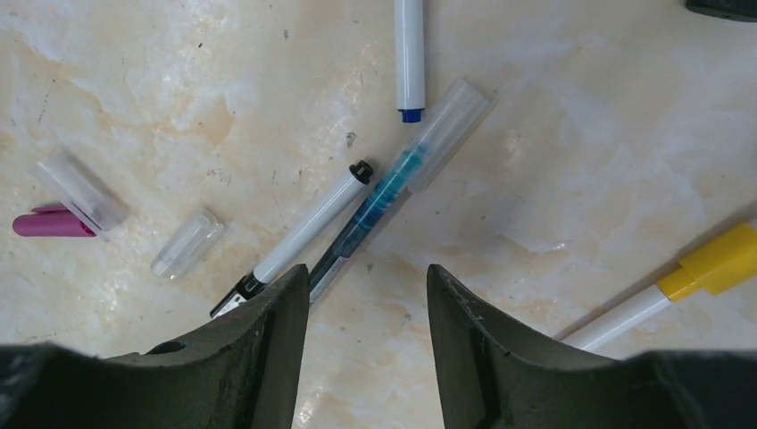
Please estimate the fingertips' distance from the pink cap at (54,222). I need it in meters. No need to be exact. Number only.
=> 0.15
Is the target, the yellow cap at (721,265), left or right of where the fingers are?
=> right
